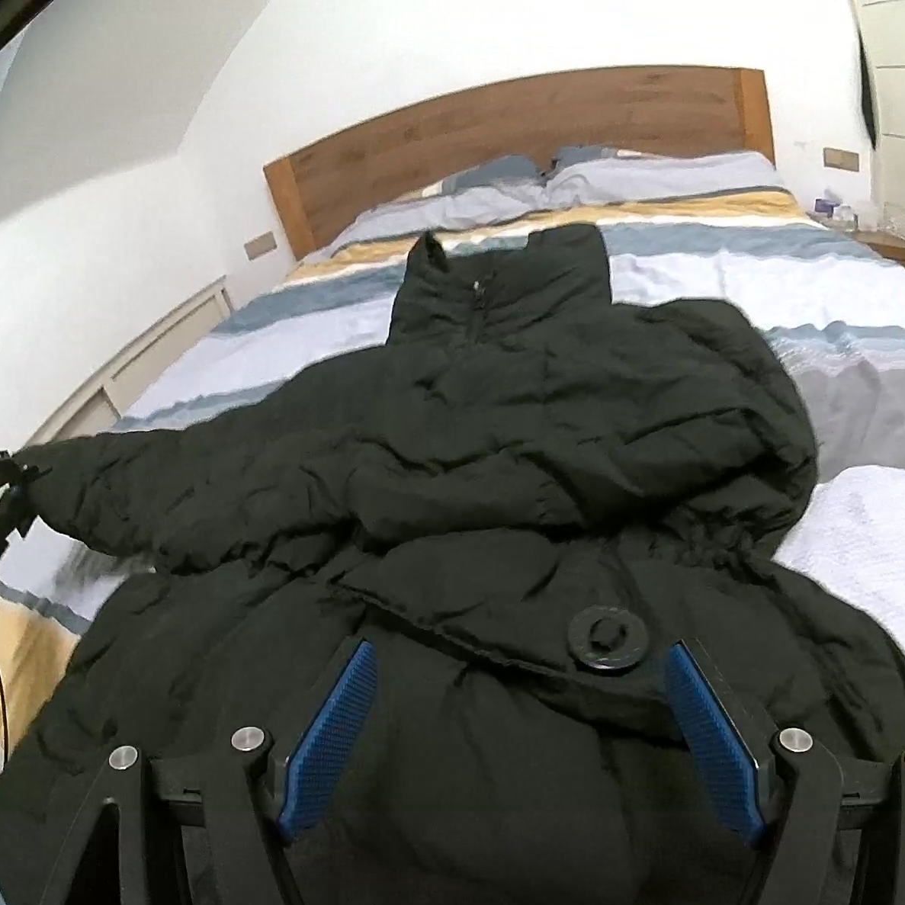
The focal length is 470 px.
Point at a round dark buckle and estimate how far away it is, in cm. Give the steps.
Location: (606, 638)
Opposite edges: (568, 639), (647, 639)
Apparent size = 647 - 568 = 79 px
True size: about 2.7 cm
Depth = focal length * true size / apparent size = 470 * 2.7 / 79 = 16.1 cm
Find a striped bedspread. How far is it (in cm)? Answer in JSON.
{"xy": [902, 386], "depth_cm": 31.7}
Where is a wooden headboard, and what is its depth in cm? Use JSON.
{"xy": [593, 115], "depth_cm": 111.4}
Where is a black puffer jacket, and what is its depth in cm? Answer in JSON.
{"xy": [542, 449], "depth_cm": 23.2}
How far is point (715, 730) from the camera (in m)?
0.08
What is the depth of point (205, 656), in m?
0.19
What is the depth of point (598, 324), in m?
0.31
